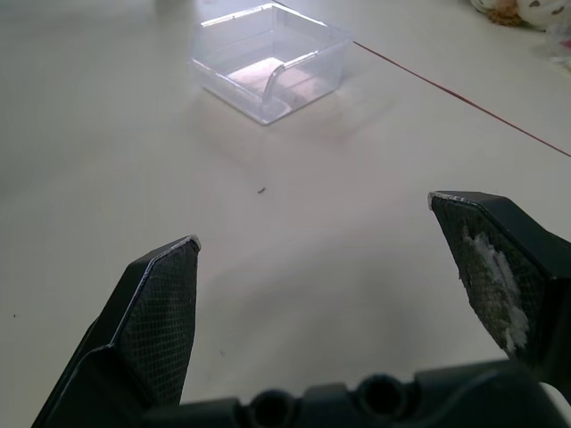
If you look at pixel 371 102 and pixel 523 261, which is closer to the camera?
pixel 523 261

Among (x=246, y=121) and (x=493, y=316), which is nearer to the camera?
(x=493, y=316)

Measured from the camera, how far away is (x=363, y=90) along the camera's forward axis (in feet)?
0.884

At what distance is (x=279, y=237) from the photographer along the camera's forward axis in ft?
0.538

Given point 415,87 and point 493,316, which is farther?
point 415,87

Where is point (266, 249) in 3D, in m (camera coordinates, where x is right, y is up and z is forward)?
(-0.006, -0.016, 0.158)

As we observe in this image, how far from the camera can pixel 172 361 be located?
74 millimetres

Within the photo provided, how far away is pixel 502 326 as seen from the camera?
6.9 centimetres

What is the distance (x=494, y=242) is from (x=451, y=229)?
0.065 ft

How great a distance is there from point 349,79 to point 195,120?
129 millimetres

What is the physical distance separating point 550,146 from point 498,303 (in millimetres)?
219

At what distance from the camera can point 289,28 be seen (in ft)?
0.975

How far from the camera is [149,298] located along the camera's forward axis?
0.234 ft

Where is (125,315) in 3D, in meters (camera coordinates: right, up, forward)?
(-0.028, -0.019, 0.064)

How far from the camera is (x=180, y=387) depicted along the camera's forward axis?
0.243ft

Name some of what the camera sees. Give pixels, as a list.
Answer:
- box [268, 61]

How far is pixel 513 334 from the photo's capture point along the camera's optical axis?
0.066m

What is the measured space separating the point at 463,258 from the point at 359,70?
24.4 centimetres
